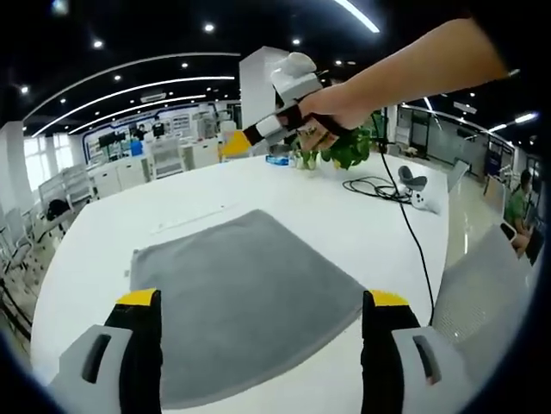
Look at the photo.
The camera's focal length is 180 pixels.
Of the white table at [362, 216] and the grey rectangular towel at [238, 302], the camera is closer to the grey rectangular towel.
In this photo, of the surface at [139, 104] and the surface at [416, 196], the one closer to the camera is the surface at [416, 196].
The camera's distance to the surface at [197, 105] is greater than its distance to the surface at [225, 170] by 463.3 cm.
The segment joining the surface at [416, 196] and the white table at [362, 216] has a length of 28.3 cm.
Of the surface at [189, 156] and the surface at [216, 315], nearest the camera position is the surface at [216, 315].
